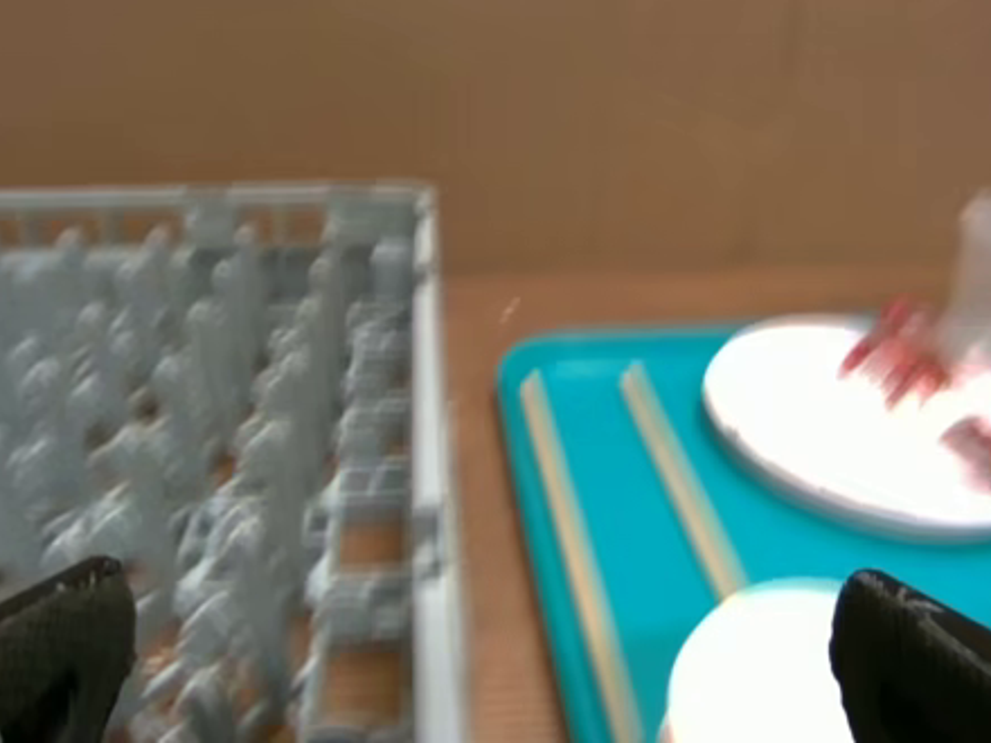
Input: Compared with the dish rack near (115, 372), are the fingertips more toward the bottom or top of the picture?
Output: Bottom
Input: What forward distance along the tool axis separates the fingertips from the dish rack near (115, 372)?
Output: 28.6 centimeters
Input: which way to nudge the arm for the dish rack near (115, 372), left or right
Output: Left
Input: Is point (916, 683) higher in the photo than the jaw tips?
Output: No
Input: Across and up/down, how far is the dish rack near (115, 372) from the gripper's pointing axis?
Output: Left by 20.6 centimeters and down by 12.3 centimeters
